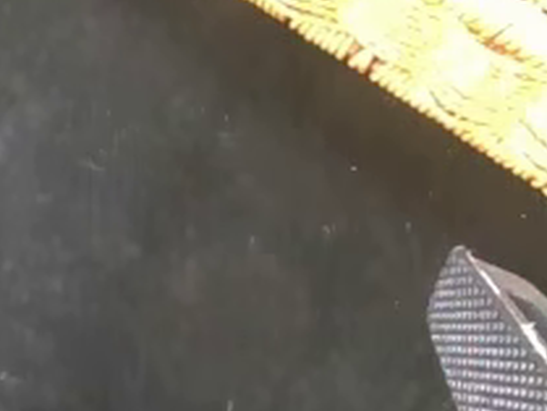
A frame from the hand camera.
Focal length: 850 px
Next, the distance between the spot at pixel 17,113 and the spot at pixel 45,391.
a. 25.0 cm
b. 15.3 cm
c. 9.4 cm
c
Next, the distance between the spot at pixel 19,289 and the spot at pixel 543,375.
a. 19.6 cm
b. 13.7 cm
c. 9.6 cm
a
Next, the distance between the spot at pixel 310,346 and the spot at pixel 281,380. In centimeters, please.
1.3 cm
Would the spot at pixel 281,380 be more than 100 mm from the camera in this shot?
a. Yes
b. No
a
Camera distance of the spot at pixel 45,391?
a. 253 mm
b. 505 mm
a
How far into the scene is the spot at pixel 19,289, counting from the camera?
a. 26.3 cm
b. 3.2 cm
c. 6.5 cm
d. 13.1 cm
a
